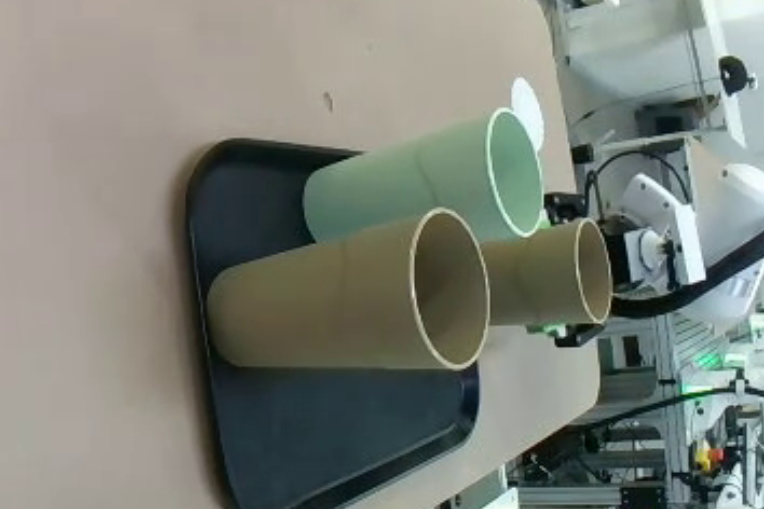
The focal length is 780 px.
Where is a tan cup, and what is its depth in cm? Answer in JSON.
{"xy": [389, 294], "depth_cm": 38.7}
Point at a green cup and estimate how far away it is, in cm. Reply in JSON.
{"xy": [475, 169], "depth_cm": 47.7}
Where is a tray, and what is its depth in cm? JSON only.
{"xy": [307, 438], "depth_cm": 54.8}
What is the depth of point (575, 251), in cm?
57.5
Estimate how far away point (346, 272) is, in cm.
40.6
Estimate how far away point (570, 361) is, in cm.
100.7
